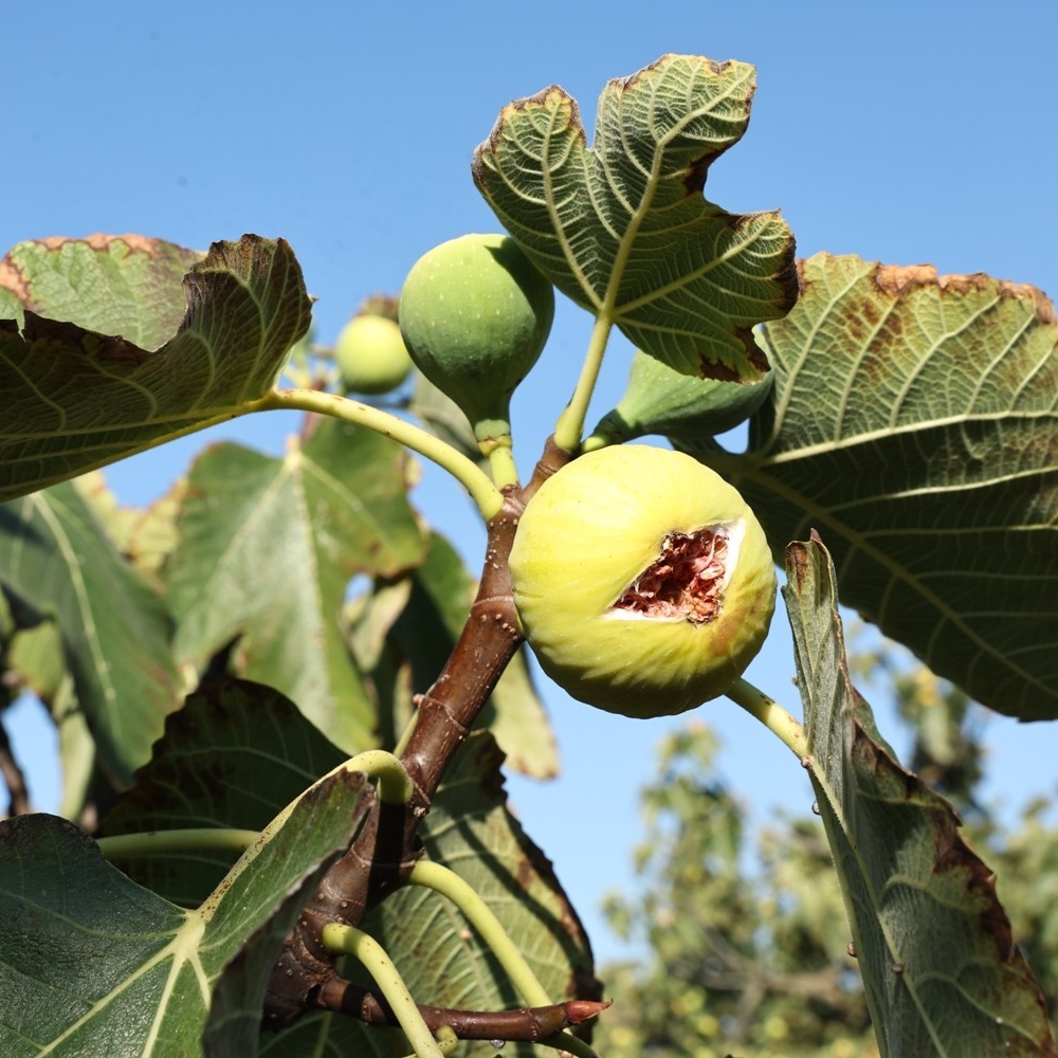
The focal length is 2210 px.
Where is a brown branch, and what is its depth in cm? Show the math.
Location: (420, 759)
Opposite edges: (283, 1025), (568, 454)
Size in the image = sqrt((568 - 283)**2 + (1025 - 454)**2) = 638 px
True size ~ 12.0 cm
Depth = focal length * true size / size in the image = 2210 * 12.0 / 638 = 41.6 cm
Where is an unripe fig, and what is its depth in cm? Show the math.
Location: (641, 581)
Opposite edges: (578, 460), (705, 701)
Size in the image = sqrt((705 - 578)**2 + (701 - 460)**2) = 272 px
True size ~ 4.8 cm
Depth = focal length * true size / size in the image = 2210 * 4.8 / 272 = 39.0 cm
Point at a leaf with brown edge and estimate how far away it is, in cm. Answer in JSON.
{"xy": [947, 476], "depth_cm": 48.9}
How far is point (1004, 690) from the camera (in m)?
0.53
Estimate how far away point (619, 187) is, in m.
0.42
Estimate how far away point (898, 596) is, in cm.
51.9
